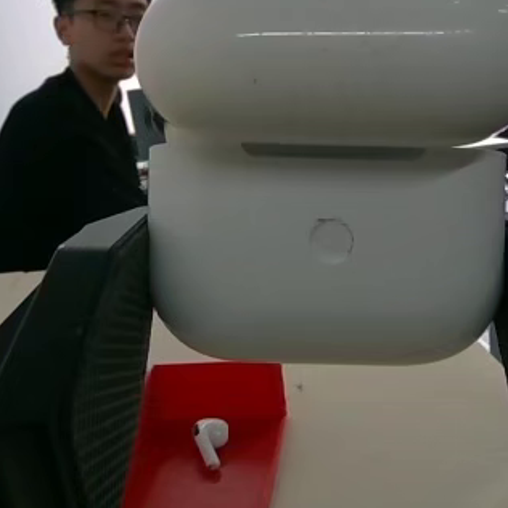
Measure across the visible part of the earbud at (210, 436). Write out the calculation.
Real size ≈ 2.5 cm
Endpoints: (210, 418), (210, 468)
Size in pixels = 468 - 418 = 50 px
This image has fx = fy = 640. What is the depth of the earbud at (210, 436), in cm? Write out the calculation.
Distance = focal length · real size / size in pixels = 640 · 2.5 / 50 = 32.0 cm
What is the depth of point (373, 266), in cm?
8.4
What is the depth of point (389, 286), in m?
0.084
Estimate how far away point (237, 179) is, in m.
0.086
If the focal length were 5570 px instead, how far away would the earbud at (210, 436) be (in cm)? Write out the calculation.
Distance = focal length · real size / size in pixels = 5570 · 2.5 / 50 = 278.5 cm
